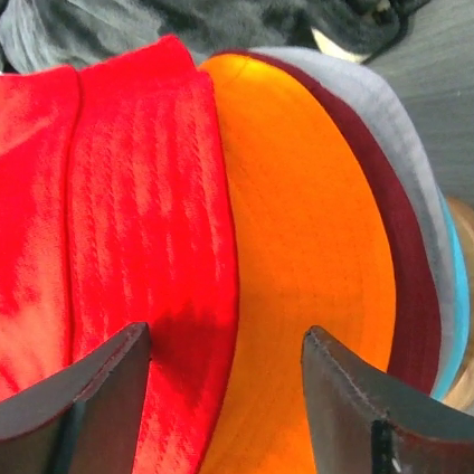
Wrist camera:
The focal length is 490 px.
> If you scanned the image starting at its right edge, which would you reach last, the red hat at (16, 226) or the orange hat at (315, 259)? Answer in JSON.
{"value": "the red hat"}
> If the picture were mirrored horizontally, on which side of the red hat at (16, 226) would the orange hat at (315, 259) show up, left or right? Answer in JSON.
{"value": "left"}
